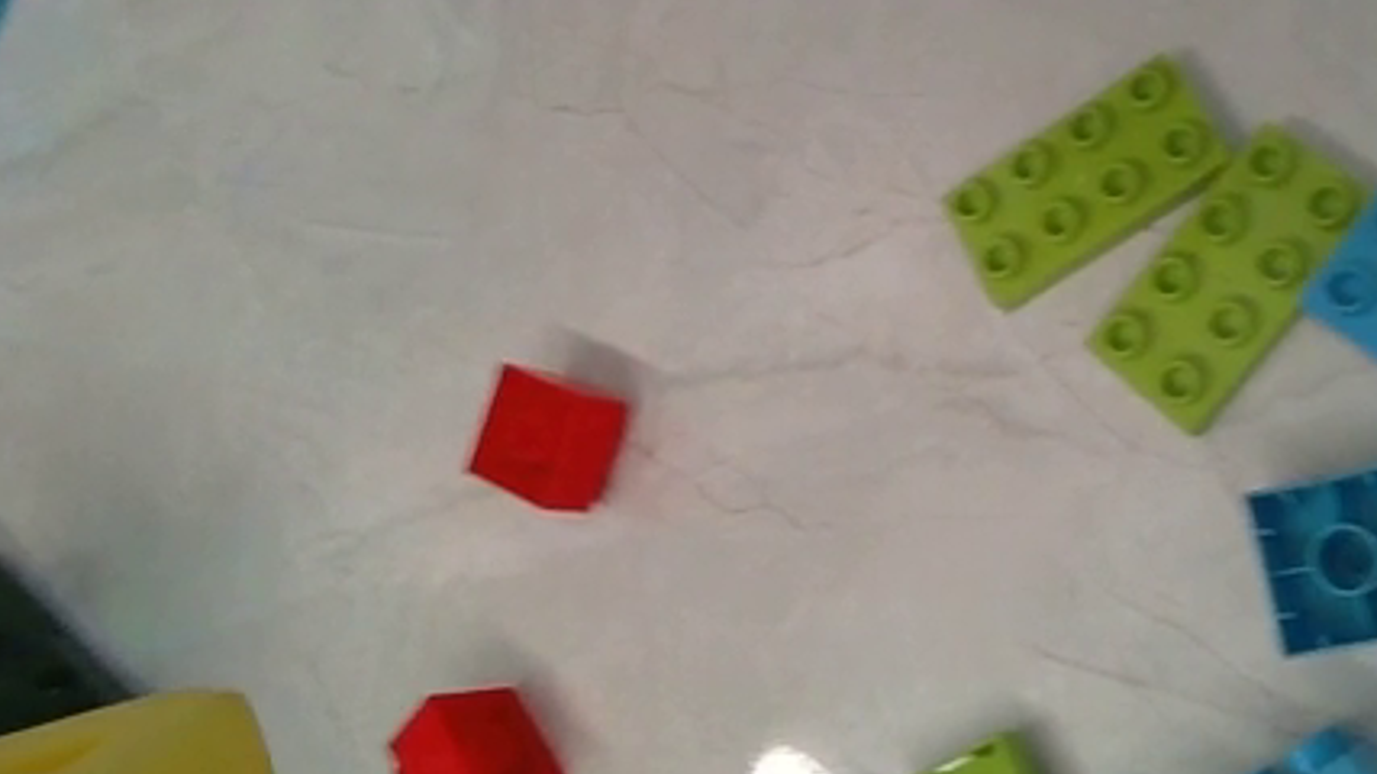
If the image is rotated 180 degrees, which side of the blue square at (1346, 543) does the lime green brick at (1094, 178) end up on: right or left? right
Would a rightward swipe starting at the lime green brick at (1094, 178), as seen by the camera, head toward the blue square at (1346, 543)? yes
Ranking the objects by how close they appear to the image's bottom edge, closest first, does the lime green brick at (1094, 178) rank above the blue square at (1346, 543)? no
